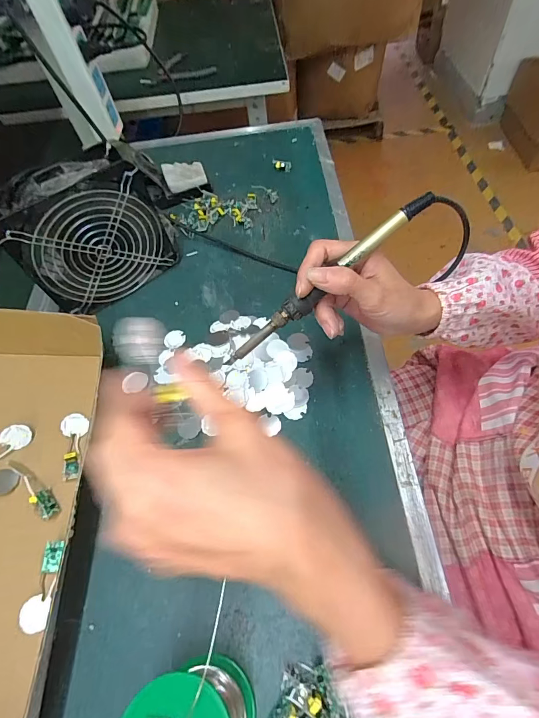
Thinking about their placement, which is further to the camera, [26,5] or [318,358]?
[26,5]

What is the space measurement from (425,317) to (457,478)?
19.6 cm

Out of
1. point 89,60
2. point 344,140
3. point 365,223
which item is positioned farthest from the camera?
point 344,140

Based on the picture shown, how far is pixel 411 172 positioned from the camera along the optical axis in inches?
67.99

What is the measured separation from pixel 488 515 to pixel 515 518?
2.5cm

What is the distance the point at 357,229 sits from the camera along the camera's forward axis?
5.164 ft

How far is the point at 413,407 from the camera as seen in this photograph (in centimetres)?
48.2

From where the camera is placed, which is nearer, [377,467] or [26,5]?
[377,467]

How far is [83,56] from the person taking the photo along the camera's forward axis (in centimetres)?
51.4

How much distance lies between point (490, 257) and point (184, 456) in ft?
1.112

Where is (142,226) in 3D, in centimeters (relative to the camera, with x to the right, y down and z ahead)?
(-14.5, -15.3, 43.7)

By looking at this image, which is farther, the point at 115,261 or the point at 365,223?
the point at 365,223

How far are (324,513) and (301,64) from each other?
6.009 feet

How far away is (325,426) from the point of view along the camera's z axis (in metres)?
0.369

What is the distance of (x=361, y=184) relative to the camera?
166.7 centimetres

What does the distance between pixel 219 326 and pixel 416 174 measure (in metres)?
1.710

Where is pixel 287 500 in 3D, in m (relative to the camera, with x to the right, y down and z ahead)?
(0.008, 0.058, 0.156)

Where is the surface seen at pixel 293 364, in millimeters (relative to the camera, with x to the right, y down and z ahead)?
(27, 6, 408)

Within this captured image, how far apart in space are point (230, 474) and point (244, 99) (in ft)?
2.786

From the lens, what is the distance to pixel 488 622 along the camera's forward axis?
36.6cm

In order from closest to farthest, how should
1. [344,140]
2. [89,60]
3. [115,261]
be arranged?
[115,261], [89,60], [344,140]

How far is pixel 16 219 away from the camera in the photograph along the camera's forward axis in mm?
362

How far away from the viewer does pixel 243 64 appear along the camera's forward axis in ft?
2.594
